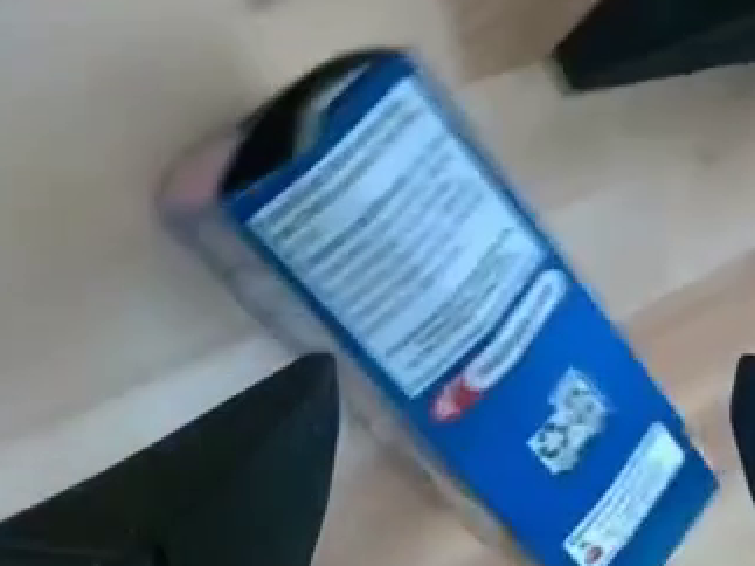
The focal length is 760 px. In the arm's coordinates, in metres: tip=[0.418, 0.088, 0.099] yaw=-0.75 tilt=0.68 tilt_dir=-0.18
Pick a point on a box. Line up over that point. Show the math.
Box: pixel (358, 223)
Going straight down, the gripper lands at: (418, 354)
Error right in the image: about -0.012 m
Error up in the image: about 0.023 m
Image right, in the arm's axes = (cos(yaw), sin(yaw)) = (cos(-0.75), sin(-0.75)) = (0.732, -0.682)
Image up, in the arm's axes = (-sin(yaw), cos(yaw)) = (0.682, 0.732)
Move = error right * image right + error up * image up = -0.012 * (0.732, -0.682) + 0.023 * (0.682, 0.732) = (0.007, 0.025) m
New position = tip + move = (0.418, 0.088) + (0.007, 0.025) = (0.425, 0.113) m
Length of the move = sqrt(0.007^2 + 0.025^2) = 0.026 m
Lined up before moving (within 0.02 m)? 0.026 >= 0.02, so no
